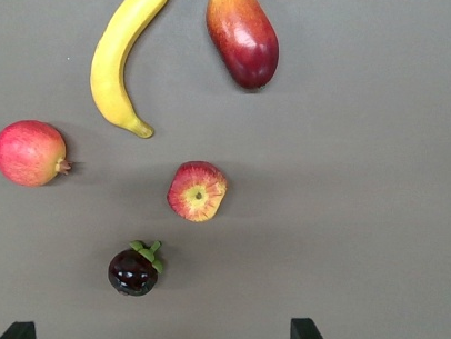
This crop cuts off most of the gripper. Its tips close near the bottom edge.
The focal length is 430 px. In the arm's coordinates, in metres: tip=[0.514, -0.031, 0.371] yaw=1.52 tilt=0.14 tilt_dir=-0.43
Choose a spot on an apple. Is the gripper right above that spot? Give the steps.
Apple: pixel (198, 191)
Where the gripper would land: (200, 151)
Gap right in the image: about 0.000 m
Gap up in the image: about -0.034 m
Image right, in the arm's axes = (cos(yaw), sin(yaw)) = (cos(1.52), sin(1.52)) = (0.051, 0.999)
Image up, in the arm's axes = (-sin(yaw), cos(yaw)) = (-0.999, 0.051)
Move = gap right * image right + gap up * image up = 0.000 * (0.051, 0.999) + (-0.034) * (-0.999, 0.051) = (0.034, -0.002) m
New position = tip + move = (0.514, -0.031) + (0.034, -0.002) = (0.548, -0.033) m
Distance to move = sqrt(0.034^2 + (-0.002)^2) = 0.034 m
Lined up (within 0.02 m)? 0.034 >= 0.02, so no
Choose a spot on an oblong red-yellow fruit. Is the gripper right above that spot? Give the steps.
Oblong red-yellow fruit: pixel (242, 31)
Where the gripper would land: (200, 151)
Gap right in the image: about 0.048 m
Gap up in the image: about 0.137 m
Image right, in the arm's axes = (cos(yaw), sin(yaw)) = (cos(1.52), sin(1.52)) = (0.051, 0.999)
Image up, in the arm's axes = (-sin(yaw), cos(yaw)) = (-0.999, 0.051)
Move = gap right * image right + gap up * image up = 0.048 * (0.051, 0.999) + 0.137 * (-0.999, 0.051) = (-0.134, 0.055) m
New position = tip + move = (0.514, -0.031) + (-0.134, 0.055) = (0.380, 0.024) m
Distance to move = sqrt((-0.134)^2 + 0.055^2) = 0.145 m
Lined up (within 0.02 m)? 0.145 >= 0.02, so no
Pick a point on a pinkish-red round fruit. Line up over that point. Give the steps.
Pinkish-red round fruit: pixel (31, 151)
Where the gripper would land: (200, 151)
Gap right in the image: about -0.184 m
Gap up in the image: about 0.014 m
Image right, in the arm's axes = (cos(yaw), sin(yaw)) = (cos(1.52), sin(1.52)) = (0.051, 0.999)
Image up, in the arm's axes = (-sin(yaw), cos(yaw)) = (-0.999, 0.051)
Move = gap right * image right + gap up * image up = -0.184 * (0.051, 0.999) + 0.014 * (-0.999, 0.051) = (-0.023, -0.183) m
New position = tip + move = (0.514, -0.031) + (-0.023, -0.183) = (0.491, -0.214) m
Distance to move = sqrt((-0.023)^2 + (-0.183)^2) = 0.184 m
Lined up before moving (within 0.02 m)? 0.184 >= 0.02, so no
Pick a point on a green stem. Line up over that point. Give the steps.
Green stem: pixel (148, 253)
Where the gripper would land: (200, 151)
Gap right in the image: about -0.065 m
Gap up in the image: about -0.122 m
Image right, in the arm's axes = (cos(yaw), sin(yaw)) = (cos(1.52), sin(1.52)) = (0.051, 0.999)
Image up, in the arm's axes = (-sin(yaw), cos(yaw)) = (-0.999, 0.051)
Move = gap right * image right + gap up * image up = -0.065 * (0.051, 0.999) + (-0.122) * (-0.999, 0.051) = (0.119, -0.071) m
New position = tip + move = (0.514, -0.031) + (0.119, -0.071) = (0.633, -0.102) m
Distance to move = sqrt(0.119^2 + (-0.071)^2) = 0.139 m
Lined up before moving (within 0.02 m)? 0.139 >= 0.02, so no
